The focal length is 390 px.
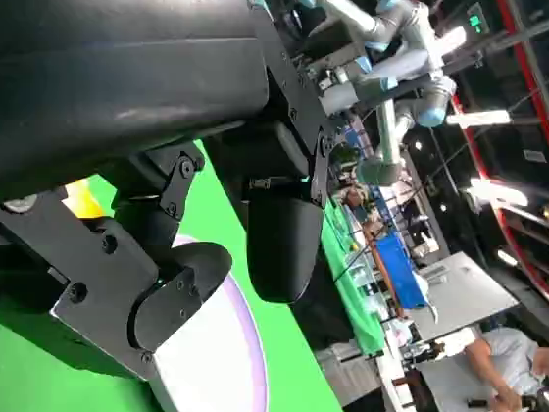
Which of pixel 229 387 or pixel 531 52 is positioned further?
pixel 531 52

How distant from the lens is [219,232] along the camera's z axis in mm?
540

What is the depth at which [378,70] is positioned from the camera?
5.587 feet

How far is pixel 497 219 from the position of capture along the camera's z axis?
5.563 metres

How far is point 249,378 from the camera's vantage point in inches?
15.32

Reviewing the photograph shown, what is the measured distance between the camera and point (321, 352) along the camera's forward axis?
112.4cm

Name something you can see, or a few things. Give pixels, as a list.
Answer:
- light shirt [506, 362]

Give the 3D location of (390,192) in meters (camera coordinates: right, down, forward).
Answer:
(1.730, -0.196, 5.760)

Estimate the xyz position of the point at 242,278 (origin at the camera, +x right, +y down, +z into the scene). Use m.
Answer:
(-0.045, 0.103, 0.549)

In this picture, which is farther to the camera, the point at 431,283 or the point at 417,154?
the point at 417,154

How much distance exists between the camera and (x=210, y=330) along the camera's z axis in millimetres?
377

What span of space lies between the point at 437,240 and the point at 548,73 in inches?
104.44

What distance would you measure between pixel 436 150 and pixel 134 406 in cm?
594.7

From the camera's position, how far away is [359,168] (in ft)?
5.957

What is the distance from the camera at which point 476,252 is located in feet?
18.546

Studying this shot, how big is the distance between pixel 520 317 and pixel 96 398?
5782mm

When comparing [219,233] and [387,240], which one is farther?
[387,240]

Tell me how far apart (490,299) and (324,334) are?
0.700m
